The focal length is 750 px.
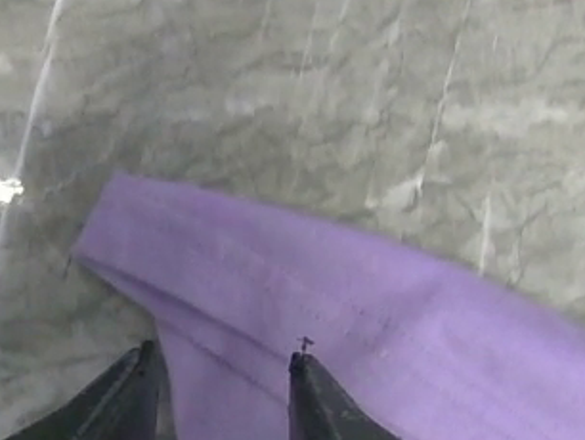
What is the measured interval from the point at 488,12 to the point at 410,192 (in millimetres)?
52

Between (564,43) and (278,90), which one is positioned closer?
(278,90)

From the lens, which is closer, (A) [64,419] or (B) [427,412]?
(A) [64,419]

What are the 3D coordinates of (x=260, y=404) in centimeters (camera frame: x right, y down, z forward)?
(-0.8, 4.7, 18.8)

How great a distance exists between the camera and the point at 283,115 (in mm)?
191

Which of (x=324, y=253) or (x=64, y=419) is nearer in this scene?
(x=64, y=419)

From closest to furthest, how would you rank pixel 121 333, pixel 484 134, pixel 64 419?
1. pixel 64 419
2. pixel 121 333
3. pixel 484 134

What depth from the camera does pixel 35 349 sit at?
0.579ft

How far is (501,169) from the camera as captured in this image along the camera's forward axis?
20.9cm

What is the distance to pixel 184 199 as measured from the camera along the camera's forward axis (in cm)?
18.2

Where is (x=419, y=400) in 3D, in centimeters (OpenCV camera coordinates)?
(3.3, 4.7, 19.5)

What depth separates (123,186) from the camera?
180 mm

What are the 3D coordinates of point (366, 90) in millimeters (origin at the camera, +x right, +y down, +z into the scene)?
(19, -33, 197)

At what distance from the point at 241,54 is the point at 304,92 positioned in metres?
0.019

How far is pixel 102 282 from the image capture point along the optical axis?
18.0 centimetres

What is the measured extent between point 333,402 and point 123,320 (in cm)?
8.5

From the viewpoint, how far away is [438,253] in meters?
0.206

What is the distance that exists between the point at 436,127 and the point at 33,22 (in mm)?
104

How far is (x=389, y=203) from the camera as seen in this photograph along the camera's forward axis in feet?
0.658

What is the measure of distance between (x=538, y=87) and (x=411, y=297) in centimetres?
6.9

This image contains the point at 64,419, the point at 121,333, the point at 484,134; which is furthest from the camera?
the point at 484,134

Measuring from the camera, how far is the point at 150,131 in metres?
0.181

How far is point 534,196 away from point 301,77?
0.244 feet
